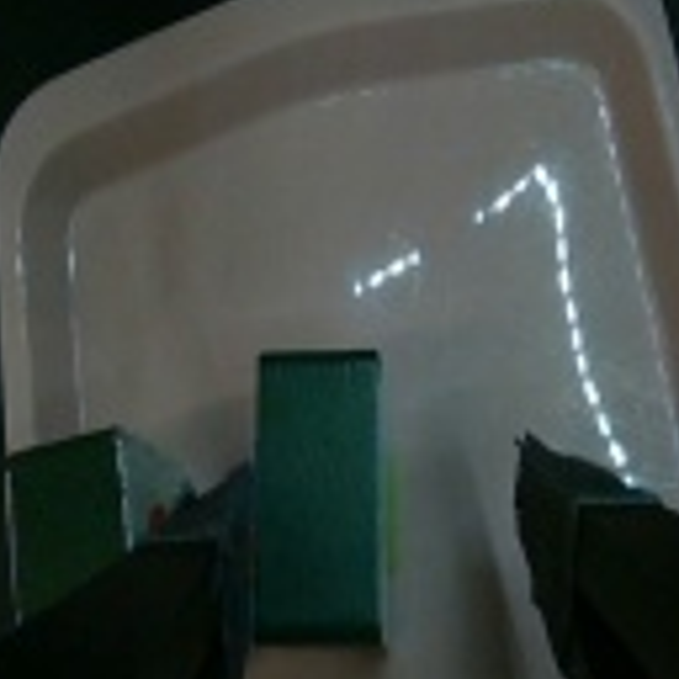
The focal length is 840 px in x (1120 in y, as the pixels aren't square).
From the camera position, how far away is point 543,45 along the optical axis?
0.630ft

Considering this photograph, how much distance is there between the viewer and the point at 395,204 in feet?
0.620

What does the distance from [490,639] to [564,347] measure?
4.9cm

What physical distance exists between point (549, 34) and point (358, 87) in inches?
1.75

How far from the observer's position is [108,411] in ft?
0.608

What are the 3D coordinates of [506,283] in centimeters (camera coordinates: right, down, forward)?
(3.6, -0.9, 18.2)

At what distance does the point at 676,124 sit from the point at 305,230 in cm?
8.2

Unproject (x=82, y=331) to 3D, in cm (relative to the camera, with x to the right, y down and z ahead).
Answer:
(-5.8, -0.1, 19.0)

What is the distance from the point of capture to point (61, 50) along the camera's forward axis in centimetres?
21.0

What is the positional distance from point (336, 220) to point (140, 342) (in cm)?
4.9

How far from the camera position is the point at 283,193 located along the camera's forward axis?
7.57 inches

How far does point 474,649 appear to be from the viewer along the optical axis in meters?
0.165

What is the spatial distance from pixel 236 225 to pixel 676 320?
0.318ft

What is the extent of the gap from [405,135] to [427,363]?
1.62 inches

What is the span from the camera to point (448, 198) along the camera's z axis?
0.188m

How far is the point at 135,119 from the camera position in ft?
0.644

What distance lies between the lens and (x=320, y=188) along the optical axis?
192 millimetres

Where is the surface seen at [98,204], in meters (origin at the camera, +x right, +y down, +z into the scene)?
(-0.056, -0.024, 0.197)
